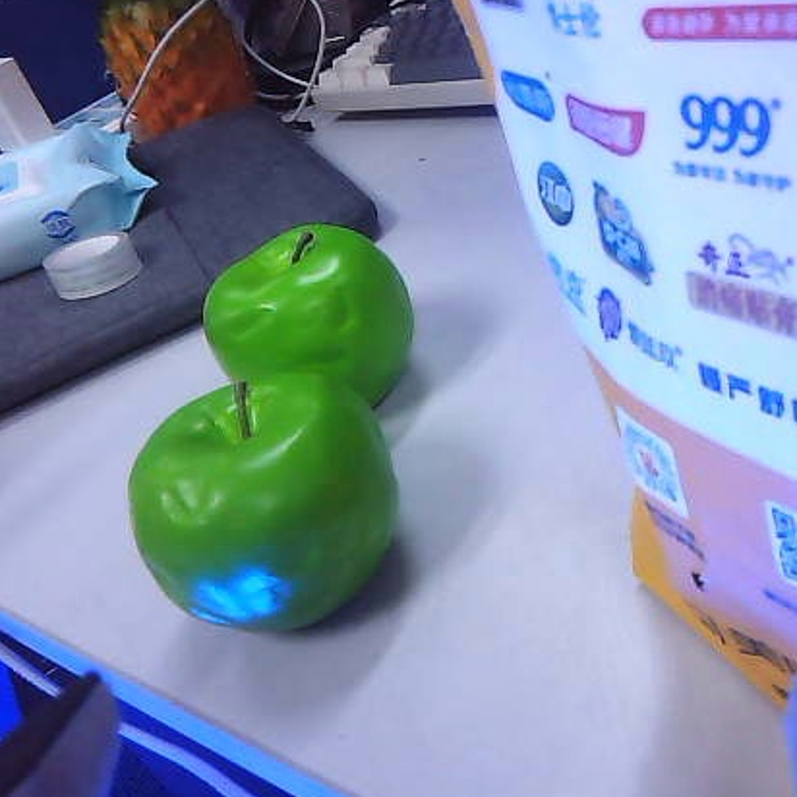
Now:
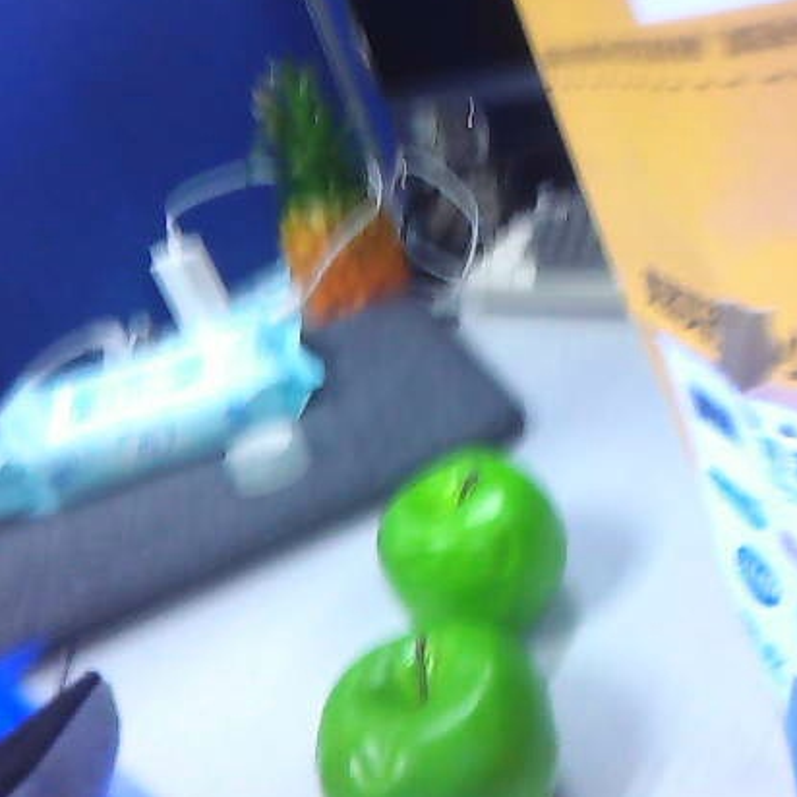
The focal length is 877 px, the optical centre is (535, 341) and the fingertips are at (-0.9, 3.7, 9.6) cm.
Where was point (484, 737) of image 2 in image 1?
[308, 466]
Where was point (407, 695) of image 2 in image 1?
[227, 435]
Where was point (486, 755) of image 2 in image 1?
[311, 483]
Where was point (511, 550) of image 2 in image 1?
[349, 308]
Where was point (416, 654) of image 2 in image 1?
[237, 396]
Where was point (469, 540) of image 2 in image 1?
[301, 299]
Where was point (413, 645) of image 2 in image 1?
[233, 389]
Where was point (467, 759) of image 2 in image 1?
[289, 486]
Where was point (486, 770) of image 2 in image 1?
[311, 498]
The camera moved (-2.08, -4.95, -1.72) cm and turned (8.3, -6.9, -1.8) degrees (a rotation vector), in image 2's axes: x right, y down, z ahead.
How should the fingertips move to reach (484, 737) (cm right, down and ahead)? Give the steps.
Same point in image 1: (308, 466)
Lens distortion: small
Without the rotation = (308, 466) rotated by (-8.3, 6.9, 1.8) degrees = (407, 589)
Shift in y = 589 - 737 = -148 px
Pixels from centre = 589 - 341 = 248 px
Depth = (focal length * move down - pixels from centre * move ahead) / shift = (877 * (-4.95) - 248 * (-1.72)) / (-148) = (-4341.15 - (-426.56)) / (-148) = -3914.59 / (-148) = 26.4 cm
Right of the camera = (x - centre x) * depth / focal length = (484 - 535) * 26.4 / 877 = -1.5 cm
Down from the camera = (y - centre y) * depth / focal length = (737 - 341) * 26.4 / 877 = 11.9 cm
From the fingertips = (right, down, depth) - fingertips = (-1.5, 11.9, 26.4) - (-0.9, 3.7, 9.6) = (-0.6, 8.2, 16.8) cm
Between the fingers? no
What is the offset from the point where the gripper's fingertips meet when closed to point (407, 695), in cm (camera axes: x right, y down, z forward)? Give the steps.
Same point in image 1: (227, 435)
Lens distortion: small
Without the rotation = (227, 435) rotated by (-8.3, 6.9, 1.8) degrees = (331, 553)
Shift in y = 553 - 695 = -142 px
Pixels from centre = 553 - 341 = 212 px
Depth = (focal length * move down - pixels from centre * move ahead) / shift = (877 * (-4.95) - 212 * (-1.72)) / (-142) = (-4341.15 - (-364.64)) / (-142) = -3976.51 / (-142) = 28.0 cm
Right of the camera = (x - centre x) * depth / focal length = (407 - 535) * 28.0 / 877 = -4.1 cm
Down from the camera = (y - centre y) * depth / focal length = (695 - 341) * 28.0 / 877 = 11.3 cm
From the fingertips = (right, down, depth) - fingertips = (-4.1, 11.3, 28.0) - (-0.9, 3.7, 9.6) = (-3.2, 7.6, 18.4) cm
Between the fingers? no
